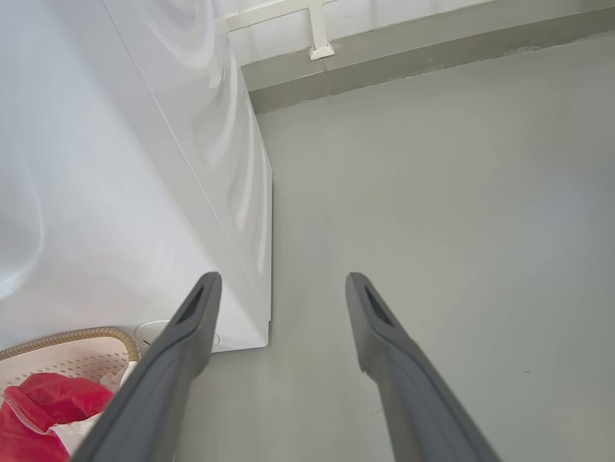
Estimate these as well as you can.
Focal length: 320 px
What's the camera depth reading for the spot at pixel (553, 199) (mm)?
=> Around 528 mm.
Camera distance of the spot at pixel (372, 25) (mm)?
=> Around 1004 mm.
I want to know how far the spot at pixel (527, 304) is from the camera. (Unit: mm)
=> Around 429 mm.
